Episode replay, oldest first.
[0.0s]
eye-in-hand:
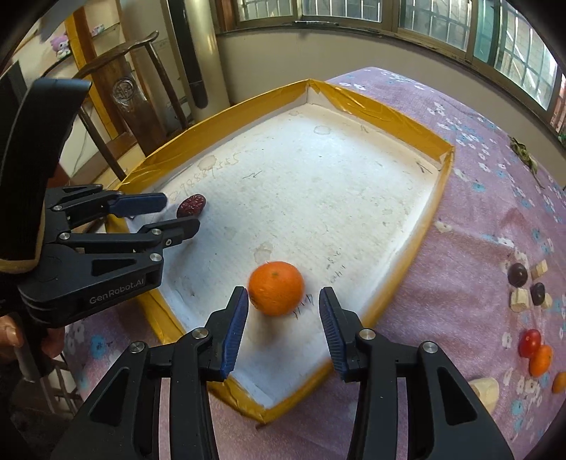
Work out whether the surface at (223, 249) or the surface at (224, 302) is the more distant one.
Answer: the surface at (223, 249)
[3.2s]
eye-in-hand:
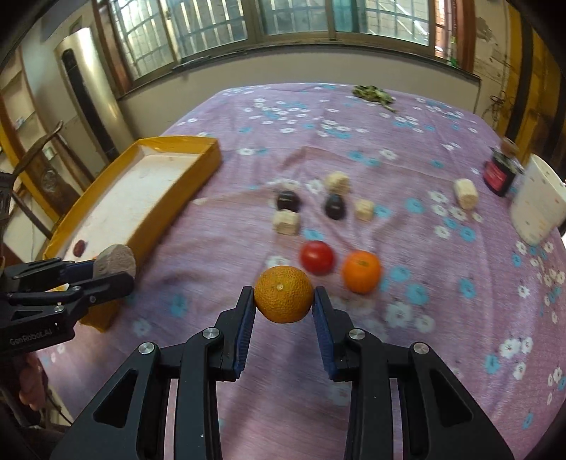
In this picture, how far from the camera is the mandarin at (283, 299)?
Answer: 10.0 cm
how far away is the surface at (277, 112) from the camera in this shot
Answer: 42.4 cm
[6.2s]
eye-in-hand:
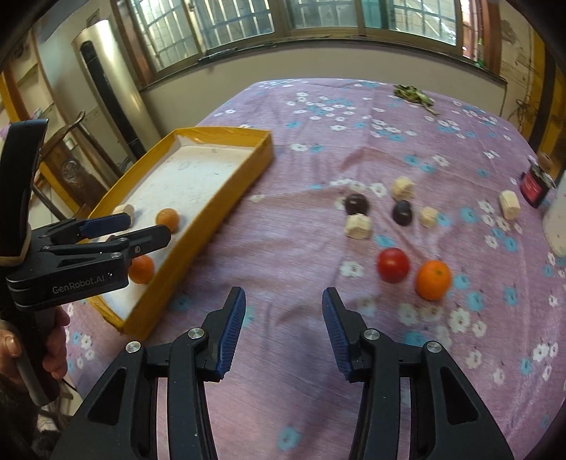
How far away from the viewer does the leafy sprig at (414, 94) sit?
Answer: 37.5 cm
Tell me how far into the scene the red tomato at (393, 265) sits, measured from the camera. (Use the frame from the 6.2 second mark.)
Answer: 16.1 cm
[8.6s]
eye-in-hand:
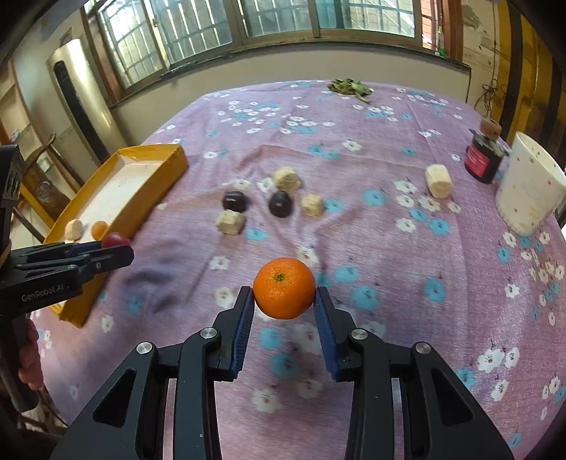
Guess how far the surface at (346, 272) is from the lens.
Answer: 17.4 cm
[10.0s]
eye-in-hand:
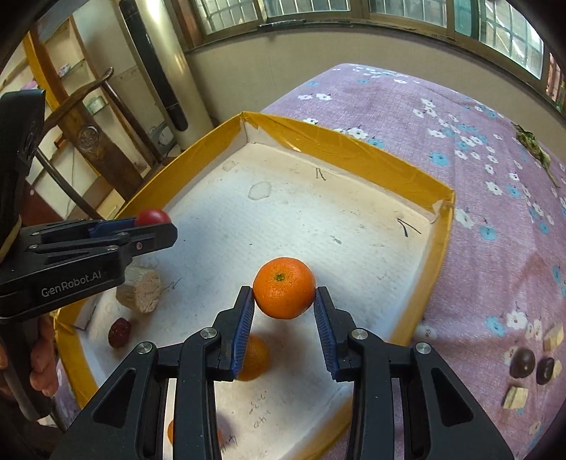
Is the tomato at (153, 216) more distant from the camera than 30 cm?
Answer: no
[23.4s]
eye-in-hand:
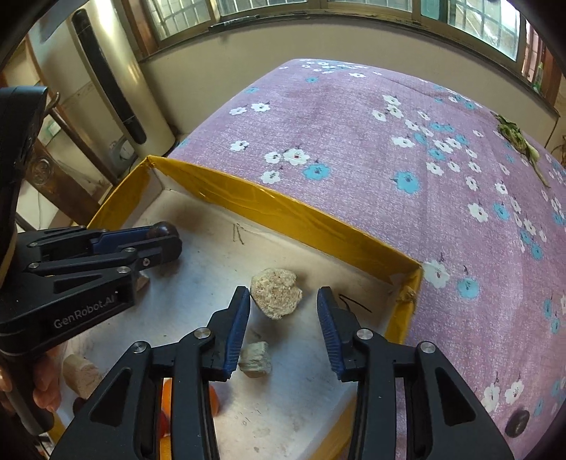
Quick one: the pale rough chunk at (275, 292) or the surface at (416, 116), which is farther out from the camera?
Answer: the surface at (416, 116)
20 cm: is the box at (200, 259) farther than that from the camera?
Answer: no
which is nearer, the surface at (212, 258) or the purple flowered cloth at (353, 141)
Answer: the surface at (212, 258)
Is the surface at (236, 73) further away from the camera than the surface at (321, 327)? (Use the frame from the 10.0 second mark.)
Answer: yes
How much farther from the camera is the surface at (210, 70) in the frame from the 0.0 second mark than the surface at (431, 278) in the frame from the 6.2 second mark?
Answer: 111.3 cm
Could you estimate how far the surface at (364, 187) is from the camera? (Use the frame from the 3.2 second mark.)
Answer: 24.7 cm
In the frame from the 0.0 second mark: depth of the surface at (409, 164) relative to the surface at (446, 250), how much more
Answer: 6.0 cm
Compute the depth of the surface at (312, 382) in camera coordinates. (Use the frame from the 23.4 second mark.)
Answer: 10.6 cm
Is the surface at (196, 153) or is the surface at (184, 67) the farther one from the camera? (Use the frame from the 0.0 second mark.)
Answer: the surface at (184, 67)
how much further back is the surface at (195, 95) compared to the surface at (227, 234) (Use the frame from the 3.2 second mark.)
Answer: 100.4 cm
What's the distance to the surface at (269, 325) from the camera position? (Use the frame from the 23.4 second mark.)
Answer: 12.6 cm
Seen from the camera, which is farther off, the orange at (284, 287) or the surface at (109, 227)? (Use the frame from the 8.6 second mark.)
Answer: the surface at (109, 227)
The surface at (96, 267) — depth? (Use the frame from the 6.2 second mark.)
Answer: 8.8 cm
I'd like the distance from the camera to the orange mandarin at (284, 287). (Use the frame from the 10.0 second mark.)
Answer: 10.8 cm
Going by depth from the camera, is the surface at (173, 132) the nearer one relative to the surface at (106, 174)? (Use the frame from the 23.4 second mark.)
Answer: no
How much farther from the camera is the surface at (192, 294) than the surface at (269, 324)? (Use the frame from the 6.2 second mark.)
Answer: 2.8 cm
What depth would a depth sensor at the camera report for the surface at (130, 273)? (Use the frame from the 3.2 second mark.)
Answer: 13.9 cm
